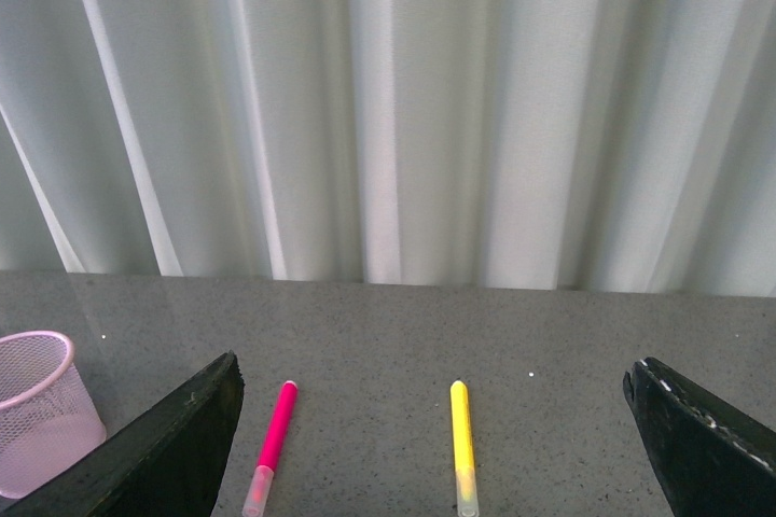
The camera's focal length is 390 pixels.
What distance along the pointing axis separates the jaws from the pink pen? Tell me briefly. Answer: Approximately 9.3 centimeters.
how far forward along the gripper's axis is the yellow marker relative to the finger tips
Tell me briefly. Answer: Roughly 9.7 centimeters ahead of the tips.
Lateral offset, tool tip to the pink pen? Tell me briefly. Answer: Estimate: 11.1 centimeters to the left.
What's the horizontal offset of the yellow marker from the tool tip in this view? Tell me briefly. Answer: About 5.5 centimeters to the right, I think.
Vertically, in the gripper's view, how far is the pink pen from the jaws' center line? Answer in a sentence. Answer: It's 23.5 centimeters down.
